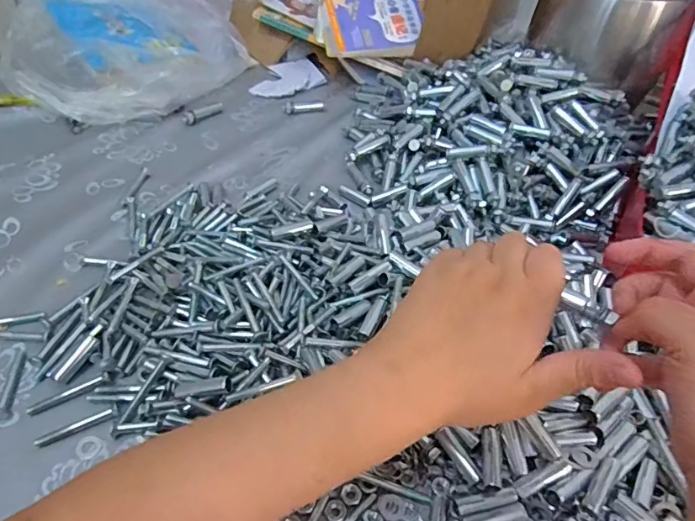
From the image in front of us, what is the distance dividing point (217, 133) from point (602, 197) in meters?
0.433

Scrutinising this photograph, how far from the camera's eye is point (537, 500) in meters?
0.311

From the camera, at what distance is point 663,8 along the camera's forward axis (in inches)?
21.45

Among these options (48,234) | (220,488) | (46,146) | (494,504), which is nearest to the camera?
(220,488)

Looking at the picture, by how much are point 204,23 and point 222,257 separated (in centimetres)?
41.5

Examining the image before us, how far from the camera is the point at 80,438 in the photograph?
33.0 cm

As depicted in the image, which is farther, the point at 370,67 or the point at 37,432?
the point at 370,67

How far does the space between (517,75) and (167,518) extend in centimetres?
54.0

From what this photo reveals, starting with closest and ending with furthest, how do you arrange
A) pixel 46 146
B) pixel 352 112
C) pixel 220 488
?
pixel 220 488 → pixel 46 146 → pixel 352 112

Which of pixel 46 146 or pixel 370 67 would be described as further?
pixel 370 67

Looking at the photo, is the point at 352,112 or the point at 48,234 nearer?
the point at 48,234

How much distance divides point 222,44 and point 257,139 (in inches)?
6.03

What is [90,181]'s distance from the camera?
52.2 cm

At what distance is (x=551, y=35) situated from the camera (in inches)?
23.46

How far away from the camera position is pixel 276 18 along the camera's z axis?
691 millimetres

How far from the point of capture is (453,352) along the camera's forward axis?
23.5cm

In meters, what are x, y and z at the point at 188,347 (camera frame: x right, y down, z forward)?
(-0.122, 0.067, 0.372)

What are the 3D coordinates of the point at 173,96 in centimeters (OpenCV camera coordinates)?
(-21.5, -20.1, 61.2)

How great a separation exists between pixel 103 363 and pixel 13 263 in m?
0.153

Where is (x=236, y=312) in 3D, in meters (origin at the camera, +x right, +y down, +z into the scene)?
(-0.087, 0.041, 0.380)

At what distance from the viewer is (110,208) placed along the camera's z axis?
0.493 metres

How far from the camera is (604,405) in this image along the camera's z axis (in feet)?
1.102

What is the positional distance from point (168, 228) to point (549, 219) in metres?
0.367
